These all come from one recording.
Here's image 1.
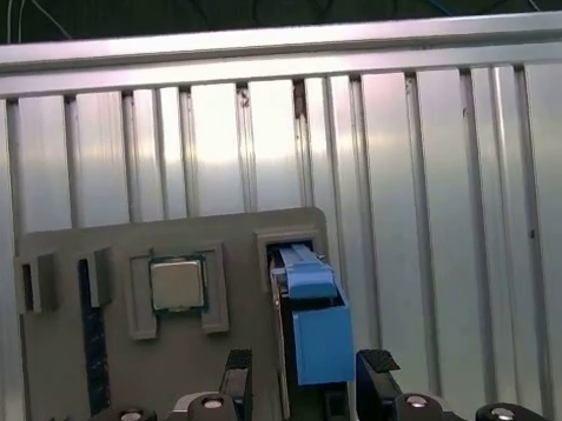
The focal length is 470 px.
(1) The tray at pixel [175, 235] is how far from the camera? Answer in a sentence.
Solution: The camera sees the tray at pixel [175, 235] at a depth of 31.5 cm.
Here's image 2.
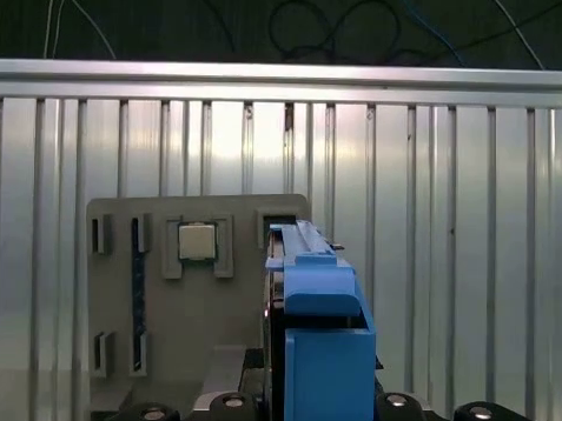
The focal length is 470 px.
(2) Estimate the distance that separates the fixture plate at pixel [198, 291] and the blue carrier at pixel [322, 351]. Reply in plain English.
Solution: Straight-line distance, the fixture plate at pixel [198, 291] to the blue carrier at pixel [322, 351]: 34.5 cm.
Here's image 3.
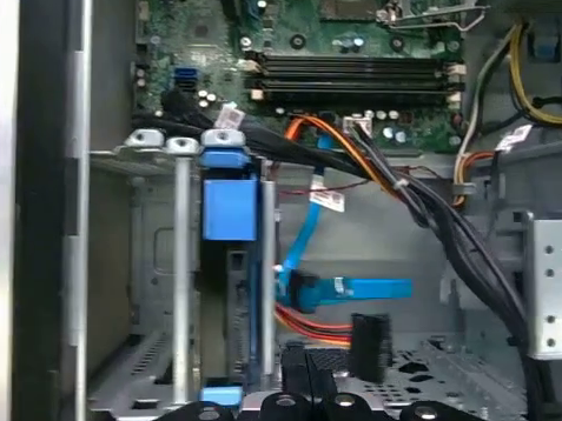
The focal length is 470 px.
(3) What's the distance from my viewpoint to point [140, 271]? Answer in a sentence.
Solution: The z-distance from the camera to point [140, 271] is 35.2 cm.
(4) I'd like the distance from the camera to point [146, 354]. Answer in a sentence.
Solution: The picture puts point [146, 354] at a depth of 28.2 cm.
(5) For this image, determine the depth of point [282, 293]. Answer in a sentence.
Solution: In this image, the depth of point [282, 293] is roughly 26.5 cm.
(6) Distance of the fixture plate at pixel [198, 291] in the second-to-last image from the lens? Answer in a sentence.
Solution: The fixture plate at pixel [198, 291] in the second-to-last image lies at roughly 44.0 cm from the camera.
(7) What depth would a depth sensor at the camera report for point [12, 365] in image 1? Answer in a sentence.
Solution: Point [12, 365] in image 1 has a depth from the camera of 32.0 cm.
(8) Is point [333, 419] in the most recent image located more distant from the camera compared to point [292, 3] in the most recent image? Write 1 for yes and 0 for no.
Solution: 0
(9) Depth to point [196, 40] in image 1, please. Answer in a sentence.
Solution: Point [196, 40] in image 1 is at a depth of 32.3 cm.
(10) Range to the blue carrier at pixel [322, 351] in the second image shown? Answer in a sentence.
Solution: Along the camera's viewing axis, the blue carrier at pixel [322, 351] in the second image shown is 10.8 cm out.
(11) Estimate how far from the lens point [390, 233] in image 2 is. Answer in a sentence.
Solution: From where the picture was taken, point [390, 233] in image 2 is about 45.8 cm away.
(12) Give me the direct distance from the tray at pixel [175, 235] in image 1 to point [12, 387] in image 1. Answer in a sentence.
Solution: Measured in 3D, the distance from the tray at pixel [175, 235] in image 1 to point [12, 387] in image 1 is 15.4 cm.
